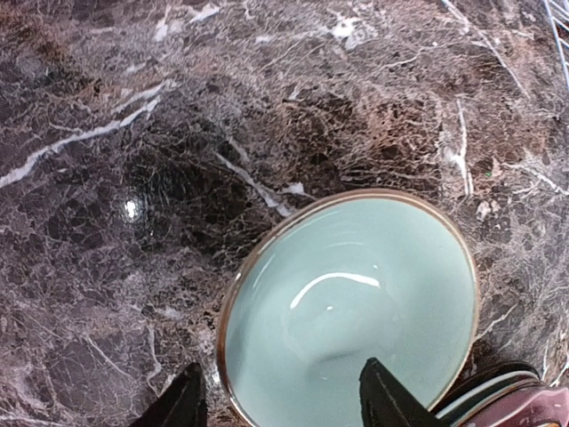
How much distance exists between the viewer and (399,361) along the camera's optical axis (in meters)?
0.133

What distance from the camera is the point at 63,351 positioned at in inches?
5.78

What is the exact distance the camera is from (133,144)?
0.503 feet

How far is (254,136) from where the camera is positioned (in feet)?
0.537

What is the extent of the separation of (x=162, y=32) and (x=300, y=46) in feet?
0.280

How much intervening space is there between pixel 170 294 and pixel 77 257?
6.0cm

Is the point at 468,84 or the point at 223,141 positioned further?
the point at 468,84

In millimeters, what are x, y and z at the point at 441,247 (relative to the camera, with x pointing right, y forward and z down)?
(71, 118, 14)

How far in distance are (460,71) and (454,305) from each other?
0.569 feet

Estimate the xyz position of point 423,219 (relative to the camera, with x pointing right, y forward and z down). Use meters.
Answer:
(0.060, 0.115, 0.002)

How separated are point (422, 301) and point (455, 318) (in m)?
0.019

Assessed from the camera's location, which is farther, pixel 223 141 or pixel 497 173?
pixel 497 173

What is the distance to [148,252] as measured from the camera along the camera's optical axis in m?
0.156

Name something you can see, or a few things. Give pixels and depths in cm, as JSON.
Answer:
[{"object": "pale teal bowl", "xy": [356, 302], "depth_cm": 14.4}, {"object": "dark marble desk", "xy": [132, 133], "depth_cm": 15.3}]

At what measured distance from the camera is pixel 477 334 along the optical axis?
0.633 feet

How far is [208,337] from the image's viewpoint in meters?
0.162

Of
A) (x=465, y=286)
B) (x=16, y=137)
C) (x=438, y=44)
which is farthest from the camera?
(x=438, y=44)

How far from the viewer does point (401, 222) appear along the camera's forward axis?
0.390ft
